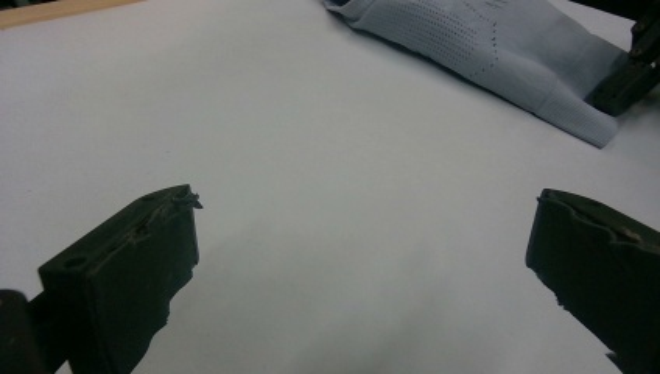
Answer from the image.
- Tell me which of pixel [351, 273] and pixel [84, 84] is more distant from the lens.
- Pixel [84, 84].
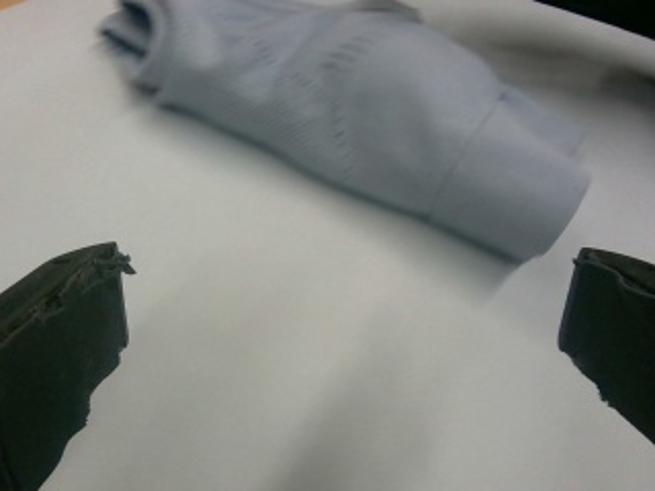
- Tell me which of pixel [170, 467] and pixel [129, 242] is more distant from the lens.
- Pixel [129, 242].
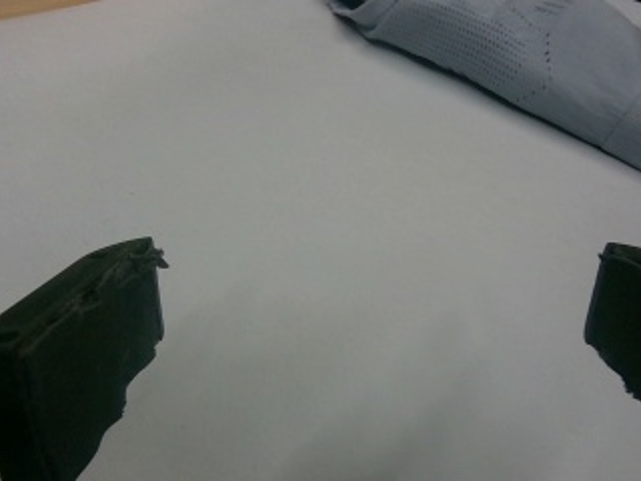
- Tell me which of pixel [409, 303] and pixel [491, 147] is more distant from the lens.
- Pixel [491, 147].
